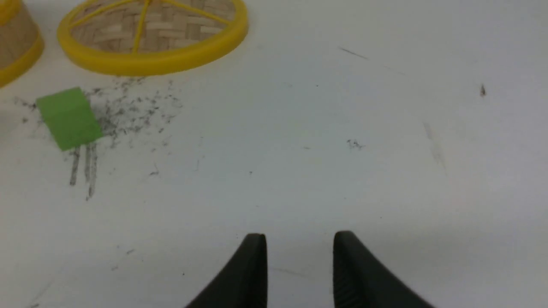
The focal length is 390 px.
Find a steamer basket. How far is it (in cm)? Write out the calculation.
Position in the image: (130, 37)
Edge pixels: (58, 37), (243, 37)
Size in pixels = 243 - 58 = 185 px
Physical size ≈ 20.3 cm
Distance = focal length · physical size / size in pixels = 390 · 20.3 / 185 = 42.8 cm
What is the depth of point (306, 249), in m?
0.252
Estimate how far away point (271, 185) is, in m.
0.291
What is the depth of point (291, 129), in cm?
33.9
